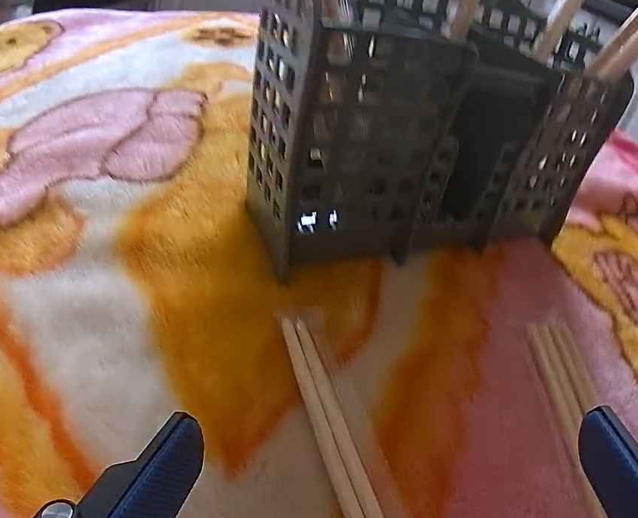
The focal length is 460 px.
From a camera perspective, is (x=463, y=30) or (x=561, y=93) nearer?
(x=561, y=93)

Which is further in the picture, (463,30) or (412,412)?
(463,30)

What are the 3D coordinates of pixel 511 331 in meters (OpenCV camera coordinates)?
(0.086, 0.032, 0.193)

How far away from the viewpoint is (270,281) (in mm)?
195

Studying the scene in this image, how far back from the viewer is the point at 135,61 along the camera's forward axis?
1.220 ft

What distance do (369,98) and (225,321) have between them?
0.321ft

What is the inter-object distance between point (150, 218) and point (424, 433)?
0.16 meters

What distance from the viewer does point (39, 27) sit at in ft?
1.40

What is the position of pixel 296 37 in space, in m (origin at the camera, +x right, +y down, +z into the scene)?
(-0.010, -0.077, 0.147)

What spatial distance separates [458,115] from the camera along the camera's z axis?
0.639ft

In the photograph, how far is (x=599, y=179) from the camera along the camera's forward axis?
31.6 cm

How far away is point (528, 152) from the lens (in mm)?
202

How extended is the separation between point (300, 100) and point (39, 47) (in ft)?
1.43

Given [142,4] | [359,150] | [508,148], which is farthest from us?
[142,4]

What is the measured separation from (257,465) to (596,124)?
0.735 feet

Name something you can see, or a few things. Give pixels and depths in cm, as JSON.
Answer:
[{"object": "dark green slotted utensil caddy", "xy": [386, 147], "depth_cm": 17.2}]

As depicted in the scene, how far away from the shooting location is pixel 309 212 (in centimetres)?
18.1

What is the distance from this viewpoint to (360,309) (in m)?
0.19
